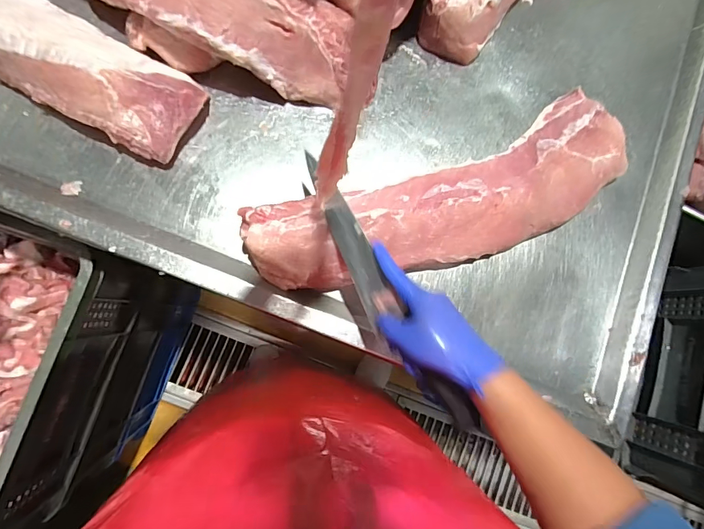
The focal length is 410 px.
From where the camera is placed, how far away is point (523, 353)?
22.84 inches

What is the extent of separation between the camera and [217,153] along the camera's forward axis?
21.93 inches

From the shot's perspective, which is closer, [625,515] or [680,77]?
[625,515]

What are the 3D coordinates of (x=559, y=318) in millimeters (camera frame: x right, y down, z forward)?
(303, 80, 594)

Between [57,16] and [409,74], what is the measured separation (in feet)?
1.524

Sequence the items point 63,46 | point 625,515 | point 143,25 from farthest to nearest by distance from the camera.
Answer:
1. point 143,25
2. point 63,46
3. point 625,515

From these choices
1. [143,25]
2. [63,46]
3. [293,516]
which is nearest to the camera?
[293,516]

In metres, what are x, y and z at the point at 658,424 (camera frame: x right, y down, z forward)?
(0.676, 0.354, 0.895)

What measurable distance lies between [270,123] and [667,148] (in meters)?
0.613

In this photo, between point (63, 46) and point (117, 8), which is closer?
point (63, 46)

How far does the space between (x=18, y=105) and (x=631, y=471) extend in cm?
132.0

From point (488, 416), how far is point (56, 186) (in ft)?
1.888

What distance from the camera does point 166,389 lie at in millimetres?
1255

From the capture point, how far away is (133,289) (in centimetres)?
76.1

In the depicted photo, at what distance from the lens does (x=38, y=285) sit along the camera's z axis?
27.75 inches

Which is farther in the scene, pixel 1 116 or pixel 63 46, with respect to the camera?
pixel 1 116

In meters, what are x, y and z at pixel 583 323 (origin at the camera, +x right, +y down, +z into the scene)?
(0.342, 0.087, 0.600)

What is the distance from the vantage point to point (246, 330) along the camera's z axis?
130.5 cm

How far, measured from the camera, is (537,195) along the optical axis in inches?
21.78

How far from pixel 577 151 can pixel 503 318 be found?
0.259 metres

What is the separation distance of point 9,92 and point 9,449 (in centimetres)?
47.1

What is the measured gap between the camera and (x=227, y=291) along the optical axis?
507 mm

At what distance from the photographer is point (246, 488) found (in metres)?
0.272
